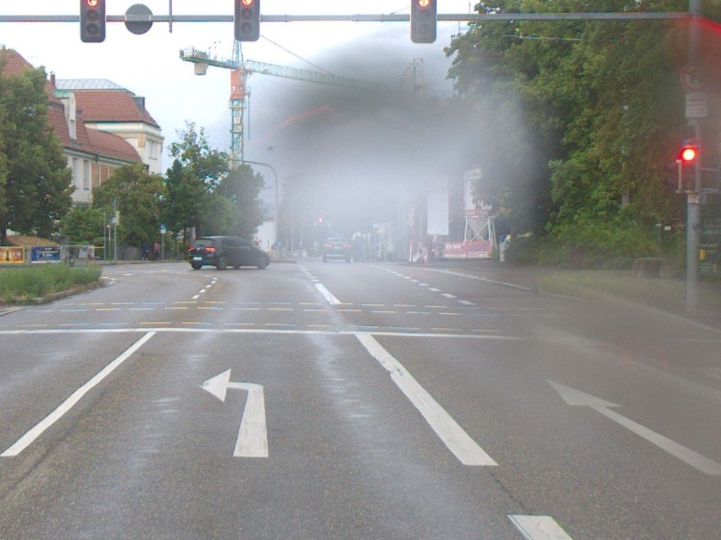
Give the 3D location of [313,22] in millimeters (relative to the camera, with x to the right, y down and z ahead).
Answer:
(-956, -4786, 23091)

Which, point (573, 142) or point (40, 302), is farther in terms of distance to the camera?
point (573, 142)

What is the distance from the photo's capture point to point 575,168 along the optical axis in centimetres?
5087

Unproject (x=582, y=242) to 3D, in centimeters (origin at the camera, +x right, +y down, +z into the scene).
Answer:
(946, -113, 5023)

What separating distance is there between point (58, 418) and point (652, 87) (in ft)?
81.2

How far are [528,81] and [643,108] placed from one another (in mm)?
24711

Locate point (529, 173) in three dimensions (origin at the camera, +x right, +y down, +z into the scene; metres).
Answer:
(7.97, -4.40, 55.48)

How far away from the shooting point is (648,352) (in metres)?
16.2

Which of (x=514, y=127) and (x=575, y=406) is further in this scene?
(x=514, y=127)

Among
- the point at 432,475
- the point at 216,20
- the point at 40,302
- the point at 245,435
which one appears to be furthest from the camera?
the point at 40,302

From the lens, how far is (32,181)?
239 feet

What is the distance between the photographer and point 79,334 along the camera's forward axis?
17120 millimetres

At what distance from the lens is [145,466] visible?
7.61 m

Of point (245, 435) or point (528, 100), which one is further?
point (528, 100)

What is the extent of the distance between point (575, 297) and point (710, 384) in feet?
55.6

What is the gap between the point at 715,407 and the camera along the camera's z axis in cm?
1114

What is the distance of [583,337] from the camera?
59.7ft

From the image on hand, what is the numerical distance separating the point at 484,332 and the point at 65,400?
985cm

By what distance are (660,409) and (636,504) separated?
3934mm

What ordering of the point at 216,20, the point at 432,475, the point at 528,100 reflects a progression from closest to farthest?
the point at 432,475 → the point at 216,20 → the point at 528,100

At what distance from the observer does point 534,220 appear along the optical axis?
6103cm

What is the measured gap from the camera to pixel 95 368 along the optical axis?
12.7 metres

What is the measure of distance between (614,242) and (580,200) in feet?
9.34
